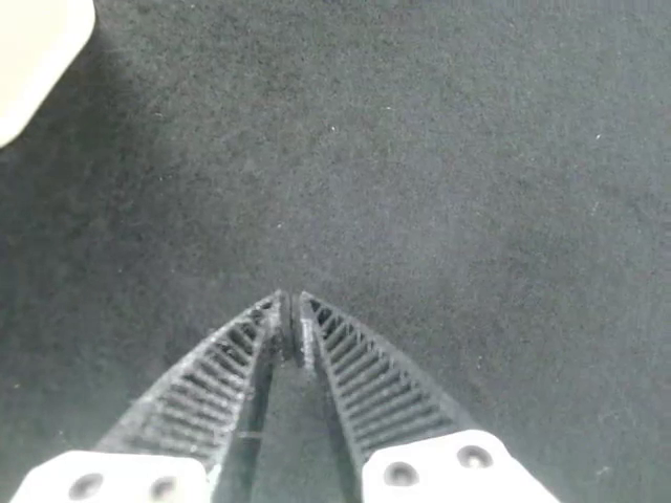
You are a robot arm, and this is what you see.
camera range to the basket near column 31, row 52: 14.5 centimeters
estimated depth of pixel column 129, row 257: 15.3 centimeters
depth of pixel column 268, row 215: 16.6 centimeters
